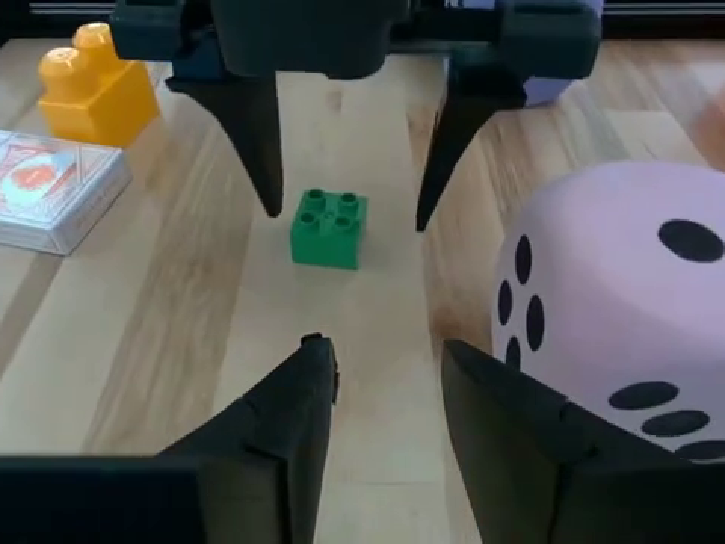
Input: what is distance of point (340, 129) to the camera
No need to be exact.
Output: Around 32cm.
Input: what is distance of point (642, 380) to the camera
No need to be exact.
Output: Around 13cm.
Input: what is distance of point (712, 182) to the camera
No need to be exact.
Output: Around 16cm.
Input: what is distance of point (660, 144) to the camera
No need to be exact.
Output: Around 31cm.
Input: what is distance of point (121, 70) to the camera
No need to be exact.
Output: Around 28cm.
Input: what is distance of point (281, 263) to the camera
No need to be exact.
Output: Around 24cm.
